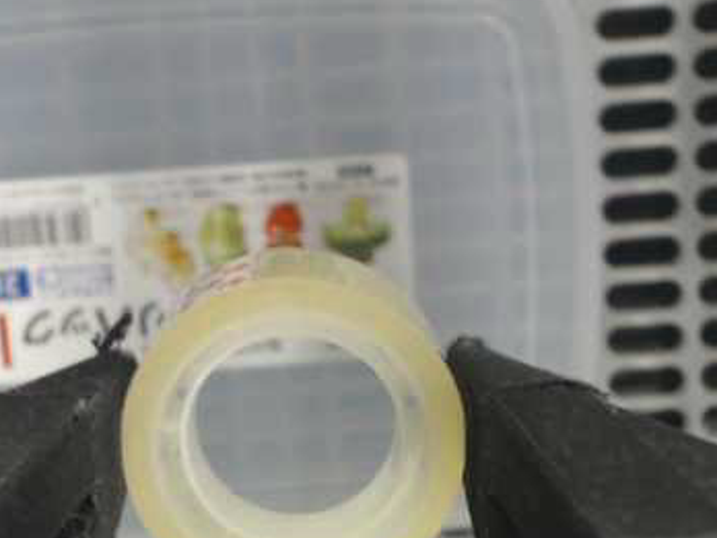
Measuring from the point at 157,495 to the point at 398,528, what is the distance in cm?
2.8

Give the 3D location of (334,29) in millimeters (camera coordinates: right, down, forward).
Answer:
(-6, -58, 323)

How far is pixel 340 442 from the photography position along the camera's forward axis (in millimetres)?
368

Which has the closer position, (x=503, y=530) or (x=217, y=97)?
(x=503, y=530)

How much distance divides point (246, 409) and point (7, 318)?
0.072m

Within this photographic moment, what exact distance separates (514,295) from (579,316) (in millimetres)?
18

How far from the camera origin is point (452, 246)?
13.15 inches

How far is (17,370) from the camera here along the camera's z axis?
0.334 meters

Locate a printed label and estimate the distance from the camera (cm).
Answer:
(235, 236), 33.1 cm

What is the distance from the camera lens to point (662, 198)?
0.401m

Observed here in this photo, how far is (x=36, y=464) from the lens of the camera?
119 millimetres

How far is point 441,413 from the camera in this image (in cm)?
15.1

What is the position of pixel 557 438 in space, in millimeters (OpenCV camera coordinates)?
(18, 16, 121)

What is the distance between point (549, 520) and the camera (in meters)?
0.114

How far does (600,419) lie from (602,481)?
18 mm

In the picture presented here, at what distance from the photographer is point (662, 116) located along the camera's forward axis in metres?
0.395

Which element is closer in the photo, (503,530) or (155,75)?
(503,530)
